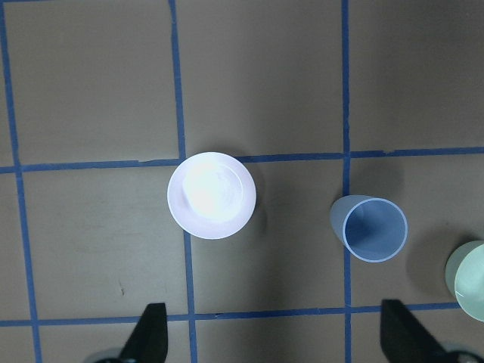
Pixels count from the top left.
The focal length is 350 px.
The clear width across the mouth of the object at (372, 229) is 3 inches.
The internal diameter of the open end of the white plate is 4 inches.
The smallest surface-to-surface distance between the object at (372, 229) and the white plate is 4 inches.
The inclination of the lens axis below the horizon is 84°.
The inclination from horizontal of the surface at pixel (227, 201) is 8°.
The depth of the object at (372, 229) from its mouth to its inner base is 4 inches.
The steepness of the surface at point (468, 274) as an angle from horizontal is 5°.
